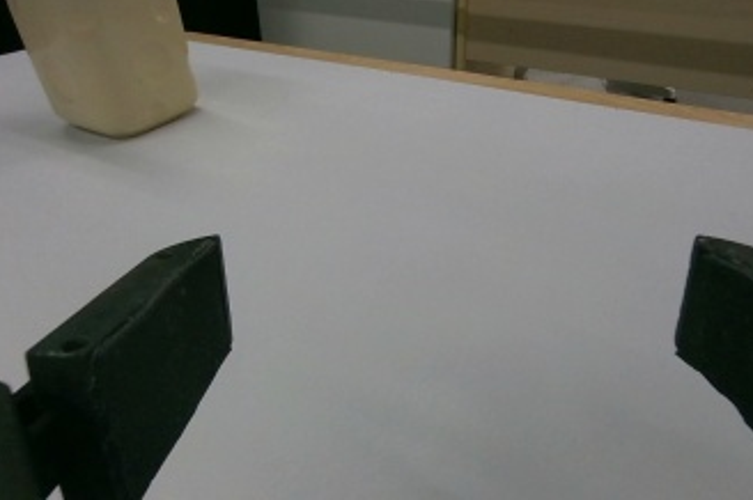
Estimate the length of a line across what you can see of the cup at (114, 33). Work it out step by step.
Physical size ≈ 9.9 cm
Edge pixels: (30, 56), (179, 16)
Size in pixels = √((179 − 30)² + (56 − 16)²) = 154 px
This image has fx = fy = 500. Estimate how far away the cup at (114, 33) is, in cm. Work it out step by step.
Depth = focal length × physical size ÷ size in pixels = 500 × 9.9 ÷ 154 = 32.1 cm
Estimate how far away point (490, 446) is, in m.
0.15
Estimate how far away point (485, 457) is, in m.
0.15
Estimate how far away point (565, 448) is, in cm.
15.3
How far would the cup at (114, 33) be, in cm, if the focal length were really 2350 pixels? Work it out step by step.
Depth = focal length × physical size ÷ size in pixels = 2350 × 9.9 ÷ 154 = 151.1 cm
